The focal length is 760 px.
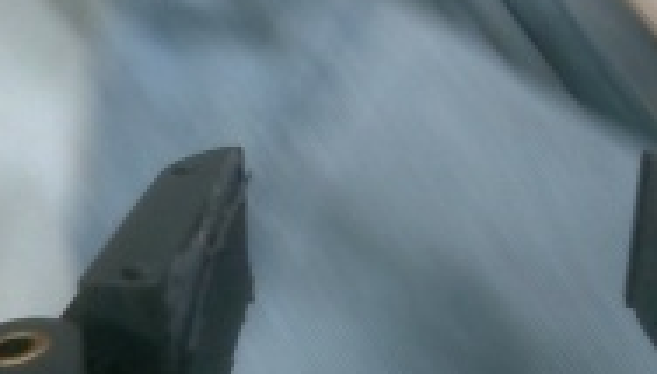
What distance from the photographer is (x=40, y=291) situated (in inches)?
8.92

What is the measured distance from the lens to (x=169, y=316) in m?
0.068

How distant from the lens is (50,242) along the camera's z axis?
0.761 feet

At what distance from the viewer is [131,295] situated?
0.220 feet

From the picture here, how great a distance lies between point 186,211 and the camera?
0.271ft

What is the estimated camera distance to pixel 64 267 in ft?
0.748

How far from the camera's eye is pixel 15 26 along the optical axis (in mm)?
259

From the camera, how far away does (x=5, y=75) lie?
0.255 meters

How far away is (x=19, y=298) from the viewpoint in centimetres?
22.7
